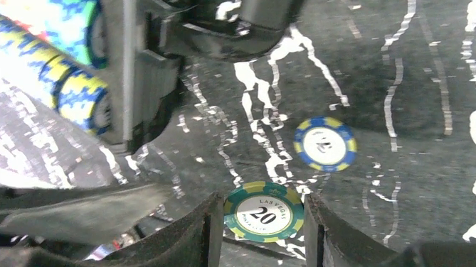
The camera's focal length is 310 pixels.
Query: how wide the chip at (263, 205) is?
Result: 2.9cm
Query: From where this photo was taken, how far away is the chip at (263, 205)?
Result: 14.2cm
